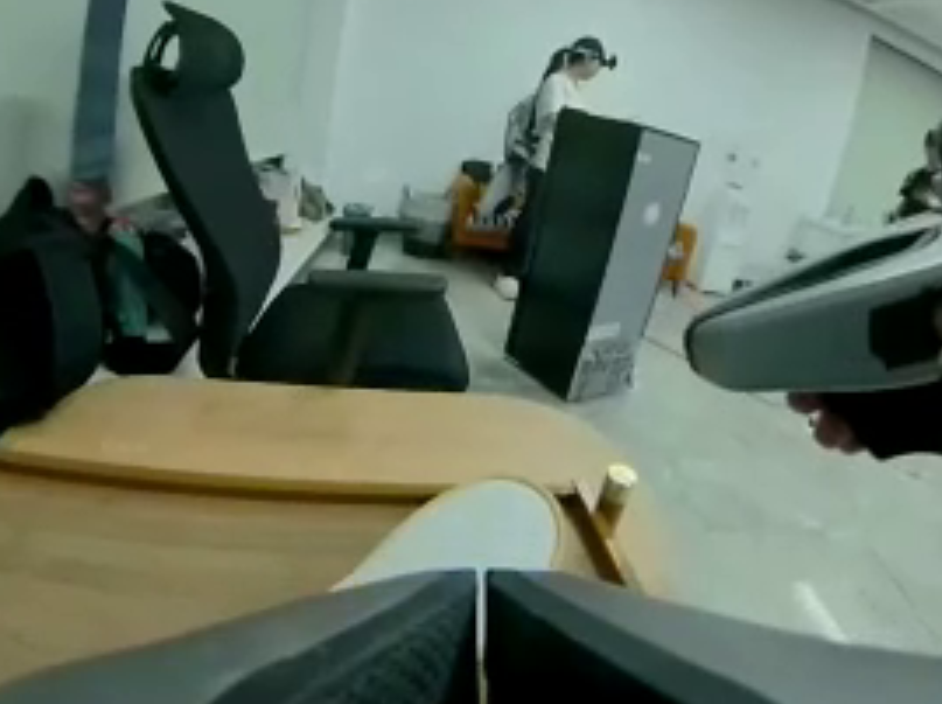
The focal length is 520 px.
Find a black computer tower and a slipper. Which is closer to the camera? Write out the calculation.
Black computer tower: pixel (590, 264), depth ≈ 188.8 cm
Slipper: pixel (485, 530), depth ≈ 36.1 cm
Compare the depths: 36.1 < 188.8
Closer: slipper
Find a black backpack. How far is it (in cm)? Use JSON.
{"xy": [29, 320], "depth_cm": 67.7}
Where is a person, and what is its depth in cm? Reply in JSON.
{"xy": [572, 89], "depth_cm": 289.3}
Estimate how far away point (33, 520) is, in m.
0.297
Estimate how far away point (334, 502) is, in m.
0.389
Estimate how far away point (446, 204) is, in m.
3.491
